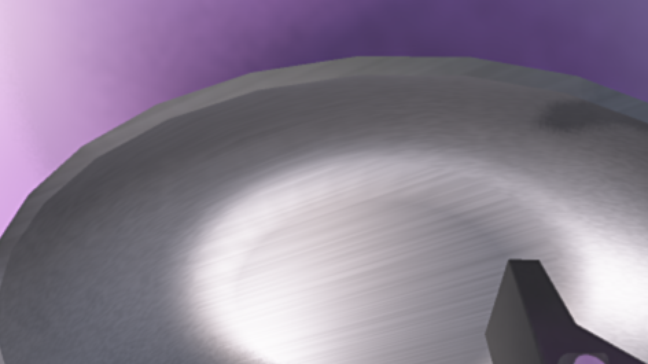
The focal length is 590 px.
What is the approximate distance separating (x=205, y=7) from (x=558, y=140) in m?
0.075

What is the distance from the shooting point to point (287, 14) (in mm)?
120

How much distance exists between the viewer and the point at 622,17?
11.9 cm

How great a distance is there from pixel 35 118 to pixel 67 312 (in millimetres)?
48

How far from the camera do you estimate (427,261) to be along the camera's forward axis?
6.17 inches

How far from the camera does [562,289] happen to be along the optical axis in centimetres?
16.1

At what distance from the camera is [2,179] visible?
14.9 cm

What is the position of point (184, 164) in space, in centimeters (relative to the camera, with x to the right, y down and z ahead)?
(-2.9, -0.4, 12.3)

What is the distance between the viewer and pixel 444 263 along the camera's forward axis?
0.157m

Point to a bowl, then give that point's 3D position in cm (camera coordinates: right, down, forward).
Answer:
[360, 258], at (1.0, 2.1, 15.7)

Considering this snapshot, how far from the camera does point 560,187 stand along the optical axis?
133mm

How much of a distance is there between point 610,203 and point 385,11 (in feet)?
0.216

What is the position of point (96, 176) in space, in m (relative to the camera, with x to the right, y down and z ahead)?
(-0.042, -0.001, 0.110)

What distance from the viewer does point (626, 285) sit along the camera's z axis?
14.9cm
